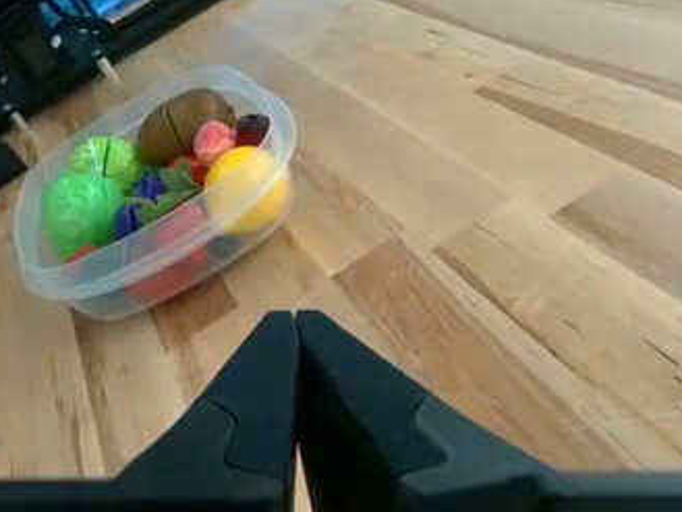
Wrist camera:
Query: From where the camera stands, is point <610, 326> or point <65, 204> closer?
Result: Point <610, 326>.
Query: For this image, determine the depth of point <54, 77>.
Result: 660 millimetres.
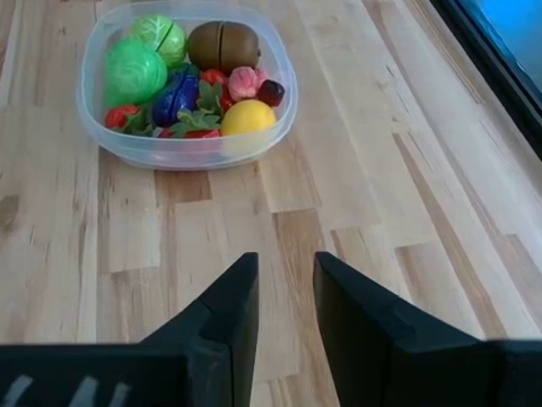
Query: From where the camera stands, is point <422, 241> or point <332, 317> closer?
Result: Point <332, 317>.
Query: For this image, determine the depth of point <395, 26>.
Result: 449 millimetres.
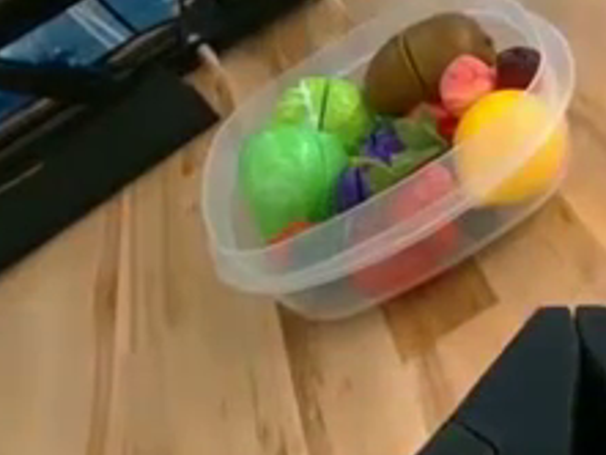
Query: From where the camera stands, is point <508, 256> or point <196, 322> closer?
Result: Point <508, 256>.
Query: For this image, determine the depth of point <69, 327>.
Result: 515 millimetres.
